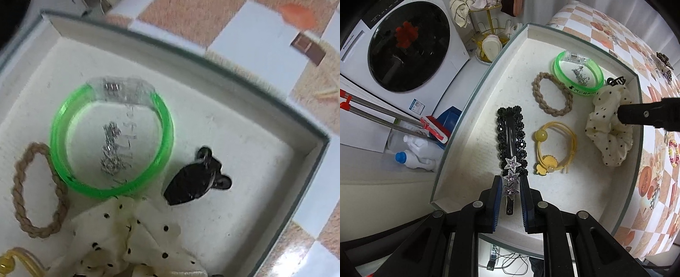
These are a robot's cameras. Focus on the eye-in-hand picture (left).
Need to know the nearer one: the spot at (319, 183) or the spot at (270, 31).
the spot at (319, 183)
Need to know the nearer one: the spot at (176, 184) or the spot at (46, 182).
the spot at (176, 184)
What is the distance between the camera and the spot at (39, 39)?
19.1 centimeters
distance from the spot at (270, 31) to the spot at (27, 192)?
20.8 centimeters
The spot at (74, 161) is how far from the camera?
16.9 centimeters
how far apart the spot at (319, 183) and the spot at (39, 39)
22.1 centimeters
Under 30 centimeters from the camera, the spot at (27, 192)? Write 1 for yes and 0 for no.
1
